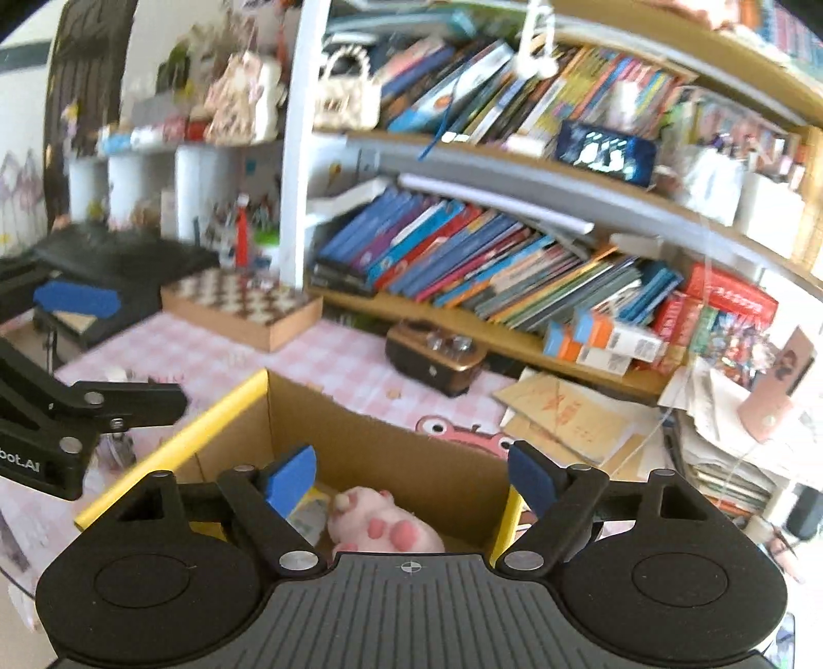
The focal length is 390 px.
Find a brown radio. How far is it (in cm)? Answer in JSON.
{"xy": [436, 355], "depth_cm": 50.8}
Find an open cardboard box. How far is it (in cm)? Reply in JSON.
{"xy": [359, 442], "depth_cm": 30.7}
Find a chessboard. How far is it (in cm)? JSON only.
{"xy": [240, 303], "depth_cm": 57.4}
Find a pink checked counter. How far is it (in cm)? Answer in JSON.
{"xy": [329, 365], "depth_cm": 54.7}
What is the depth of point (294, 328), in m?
0.587
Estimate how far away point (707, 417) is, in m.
0.397
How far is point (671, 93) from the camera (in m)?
0.377
